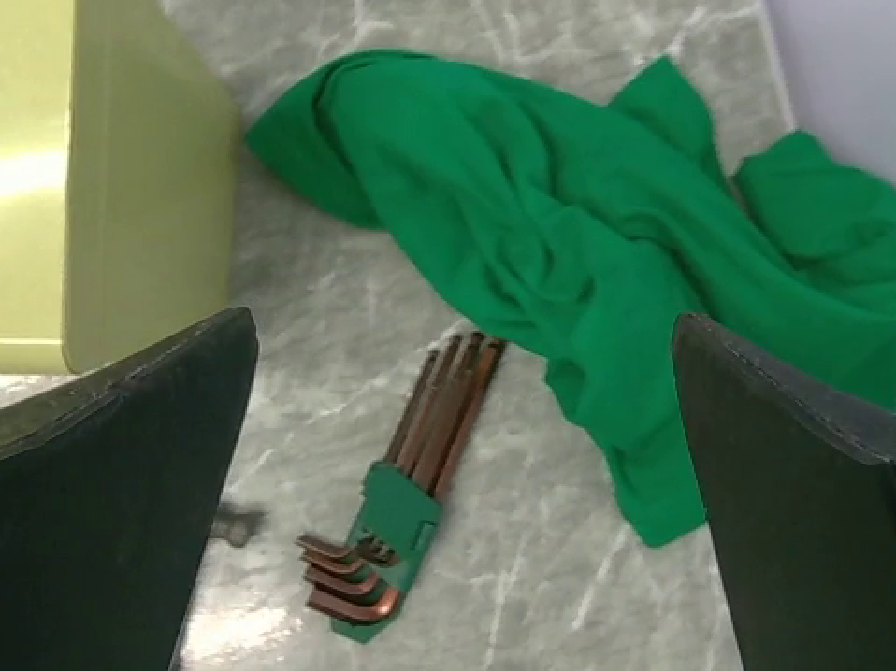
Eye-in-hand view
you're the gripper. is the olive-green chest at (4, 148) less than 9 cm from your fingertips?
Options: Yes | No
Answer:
No
